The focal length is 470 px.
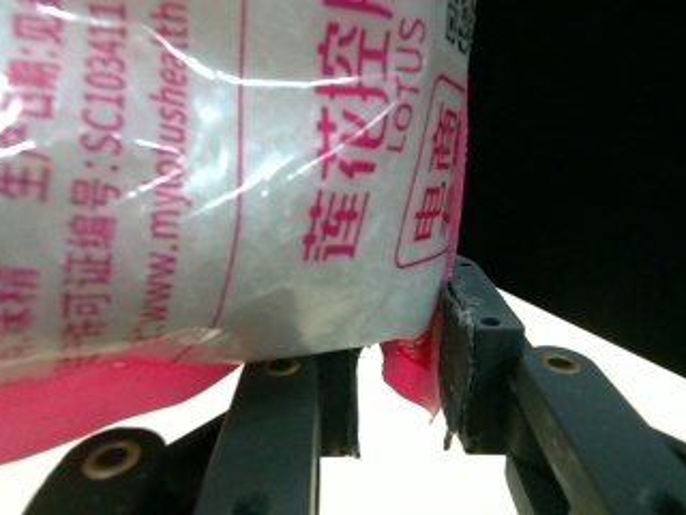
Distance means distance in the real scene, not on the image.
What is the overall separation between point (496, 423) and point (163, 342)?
5.5cm

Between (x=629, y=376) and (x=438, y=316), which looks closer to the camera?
(x=438, y=316)

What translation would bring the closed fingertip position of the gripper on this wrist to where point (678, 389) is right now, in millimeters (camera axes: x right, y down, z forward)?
(183, 69, 151)

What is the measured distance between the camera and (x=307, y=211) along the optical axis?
0.061 m

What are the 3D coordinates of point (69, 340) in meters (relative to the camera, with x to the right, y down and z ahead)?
(-0.034, 0.010, 0.058)

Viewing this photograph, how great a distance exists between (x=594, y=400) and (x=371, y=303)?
0.034 m

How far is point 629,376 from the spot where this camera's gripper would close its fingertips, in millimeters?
227

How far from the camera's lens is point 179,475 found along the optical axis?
0.061m

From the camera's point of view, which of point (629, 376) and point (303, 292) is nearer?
point (303, 292)

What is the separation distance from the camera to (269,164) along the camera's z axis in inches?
2.29

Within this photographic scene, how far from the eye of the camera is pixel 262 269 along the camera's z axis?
6.2cm

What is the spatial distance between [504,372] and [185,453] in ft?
0.163

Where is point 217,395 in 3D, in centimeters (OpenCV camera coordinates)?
(-5.3, 5.8, 19.6)

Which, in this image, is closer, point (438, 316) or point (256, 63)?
point (256, 63)

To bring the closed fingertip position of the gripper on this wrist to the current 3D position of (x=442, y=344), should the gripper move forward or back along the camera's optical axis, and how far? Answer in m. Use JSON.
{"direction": "back", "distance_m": 0.029}

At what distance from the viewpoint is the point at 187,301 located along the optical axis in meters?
0.061

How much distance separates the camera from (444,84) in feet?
0.213

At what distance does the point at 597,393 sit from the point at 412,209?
1.44 inches

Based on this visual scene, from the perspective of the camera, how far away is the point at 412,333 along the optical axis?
8.2 cm

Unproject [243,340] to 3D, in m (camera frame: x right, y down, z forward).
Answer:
(-0.015, 0.012, 0.069)

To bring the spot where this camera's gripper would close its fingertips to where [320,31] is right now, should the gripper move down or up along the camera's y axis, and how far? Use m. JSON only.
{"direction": "up", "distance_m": 0.035}

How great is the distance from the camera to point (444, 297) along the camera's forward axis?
0.084 meters

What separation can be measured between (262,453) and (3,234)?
3.7cm

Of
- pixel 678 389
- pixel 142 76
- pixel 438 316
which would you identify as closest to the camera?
pixel 142 76

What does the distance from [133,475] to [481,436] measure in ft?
0.177

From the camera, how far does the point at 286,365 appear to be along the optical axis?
0.072 metres

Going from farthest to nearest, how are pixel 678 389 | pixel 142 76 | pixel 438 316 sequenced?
pixel 678 389 → pixel 438 316 → pixel 142 76
